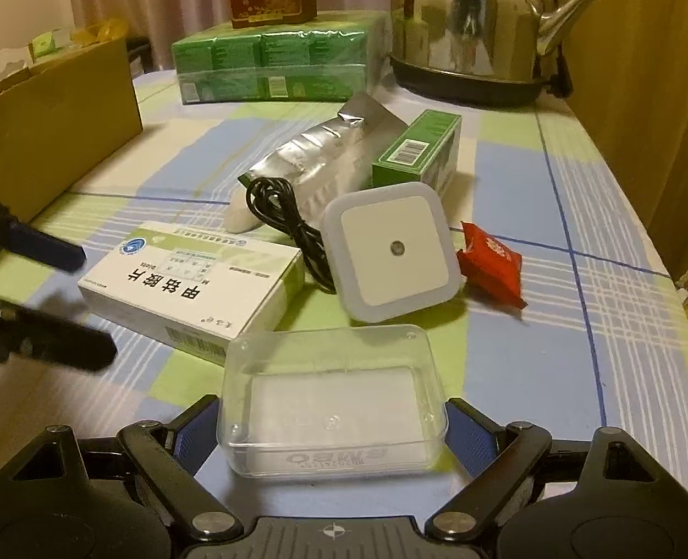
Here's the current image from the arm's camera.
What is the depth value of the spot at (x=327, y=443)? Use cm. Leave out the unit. 12
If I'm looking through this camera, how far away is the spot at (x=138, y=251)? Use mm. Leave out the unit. 234
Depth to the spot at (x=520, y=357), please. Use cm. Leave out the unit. 20
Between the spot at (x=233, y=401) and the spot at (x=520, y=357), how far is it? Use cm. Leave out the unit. 15
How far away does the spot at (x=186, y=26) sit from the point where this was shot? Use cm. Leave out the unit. 138
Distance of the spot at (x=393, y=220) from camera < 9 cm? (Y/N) N
